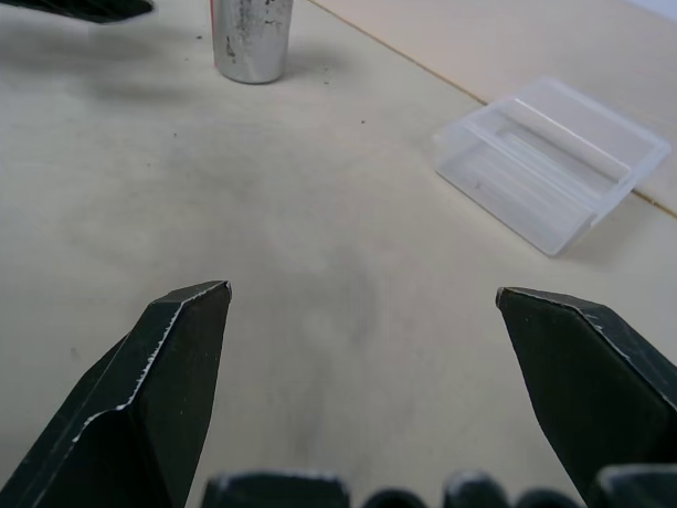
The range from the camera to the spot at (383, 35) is 0.373 m.
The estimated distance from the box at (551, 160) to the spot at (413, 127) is 0.095 m.
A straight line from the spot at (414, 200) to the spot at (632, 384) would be 0.197 m long.
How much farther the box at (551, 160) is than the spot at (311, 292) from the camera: 0.095 m.
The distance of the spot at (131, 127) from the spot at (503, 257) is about 0.223 m.
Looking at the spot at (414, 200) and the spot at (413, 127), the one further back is the spot at (413, 127).
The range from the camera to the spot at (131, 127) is 0.252 m.
